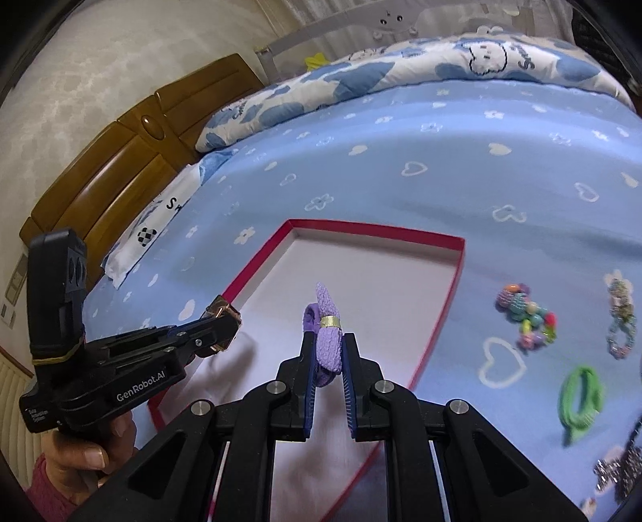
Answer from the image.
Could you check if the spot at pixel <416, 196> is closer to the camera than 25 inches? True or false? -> true
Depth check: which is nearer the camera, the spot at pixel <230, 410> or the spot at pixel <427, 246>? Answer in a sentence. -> In the depth comparison of the spot at pixel <230, 410> and the spot at pixel <427, 246>, the closer one is the spot at pixel <230, 410>.
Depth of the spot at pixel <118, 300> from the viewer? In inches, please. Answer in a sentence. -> Seen from the camera, the spot at pixel <118, 300> lies at a depth of 20.7 inches.
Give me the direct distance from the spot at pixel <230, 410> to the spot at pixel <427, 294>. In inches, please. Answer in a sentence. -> The distance separating the spot at pixel <230, 410> and the spot at pixel <427, 294> is roughly 6.6 inches.
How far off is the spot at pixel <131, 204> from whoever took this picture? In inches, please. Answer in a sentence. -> From where the picture was taken, the spot at pixel <131, 204> is about 34.3 inches away.
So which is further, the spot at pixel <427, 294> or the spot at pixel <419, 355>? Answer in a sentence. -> Measured from the camera, the farther of the spot at pixel <427, 294> and the spot at pixel <419, 355> is the spot at pixel <427, 294>.
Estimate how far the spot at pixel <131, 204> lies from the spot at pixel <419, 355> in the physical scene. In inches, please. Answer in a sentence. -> As the crow flies, the spot at pixel <419, 355> to the spot at pixel <131, 204> is 50.7 inches.
